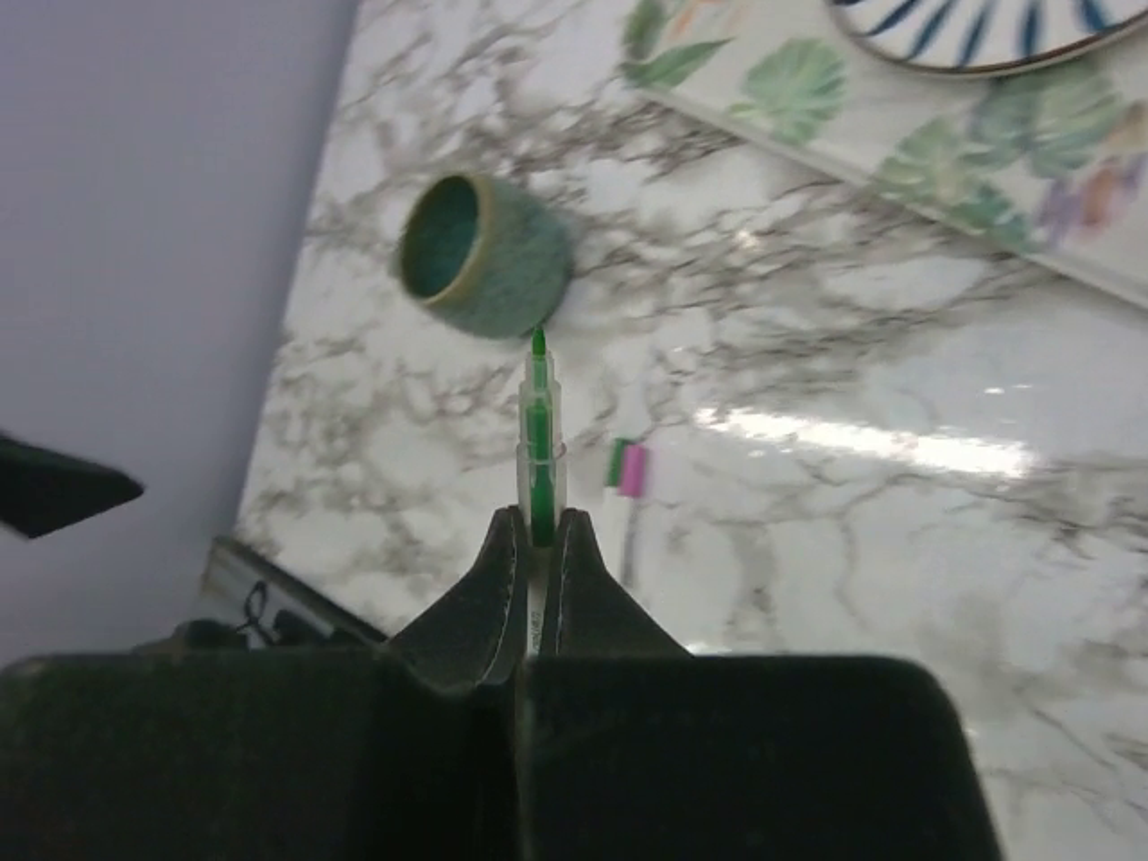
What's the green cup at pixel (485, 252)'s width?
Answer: 121mm
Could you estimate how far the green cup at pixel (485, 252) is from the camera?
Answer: 427mm
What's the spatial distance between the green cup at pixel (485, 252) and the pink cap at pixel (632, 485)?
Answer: 166mm
